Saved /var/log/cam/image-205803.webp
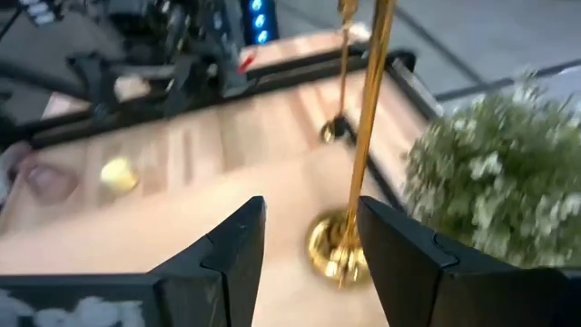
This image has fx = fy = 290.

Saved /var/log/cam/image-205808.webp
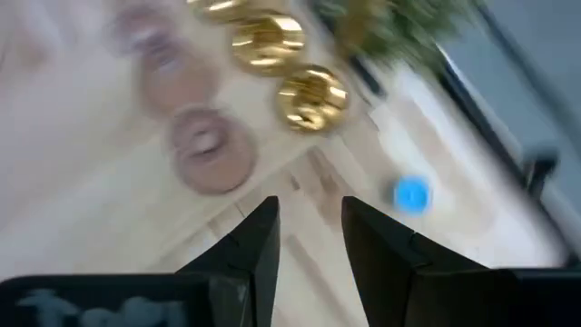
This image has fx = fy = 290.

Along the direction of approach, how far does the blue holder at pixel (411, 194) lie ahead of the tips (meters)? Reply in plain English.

The forward offset of the blue holder at pixel (411, 194) from the gripper's fingertips along the tool axis is 0.257m.

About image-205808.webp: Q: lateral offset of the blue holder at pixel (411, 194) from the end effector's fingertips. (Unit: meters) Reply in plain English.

Taken left-right from the claw, the blue holder at pixel (411, 194) is located 0.153m to the right.

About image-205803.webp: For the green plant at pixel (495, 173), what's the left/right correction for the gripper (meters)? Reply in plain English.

The arm's lateral step to align the jaws with the green plant at pixel (495, 173) is 0.143m to the right.

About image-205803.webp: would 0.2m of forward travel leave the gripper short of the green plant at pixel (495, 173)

no

